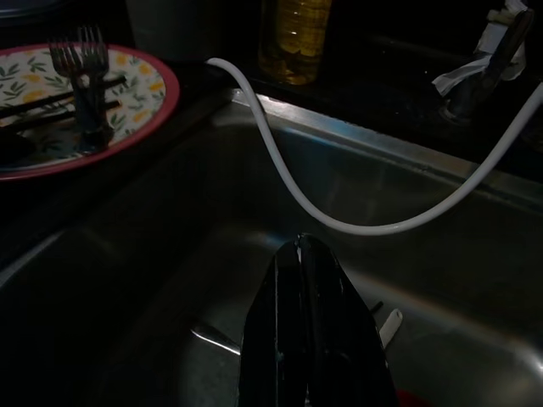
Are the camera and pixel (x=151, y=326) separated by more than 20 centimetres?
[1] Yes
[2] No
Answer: 1
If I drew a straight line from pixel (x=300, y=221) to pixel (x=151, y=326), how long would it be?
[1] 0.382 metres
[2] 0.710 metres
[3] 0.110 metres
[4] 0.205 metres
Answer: 4
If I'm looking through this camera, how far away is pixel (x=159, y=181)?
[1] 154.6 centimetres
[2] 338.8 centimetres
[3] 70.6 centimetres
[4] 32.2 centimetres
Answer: 4
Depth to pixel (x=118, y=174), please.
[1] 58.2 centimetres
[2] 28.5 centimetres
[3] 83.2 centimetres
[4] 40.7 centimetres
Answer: 2
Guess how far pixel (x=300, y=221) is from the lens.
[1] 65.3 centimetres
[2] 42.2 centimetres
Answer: 2
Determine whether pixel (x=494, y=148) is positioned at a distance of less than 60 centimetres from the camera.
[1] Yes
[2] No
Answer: 1
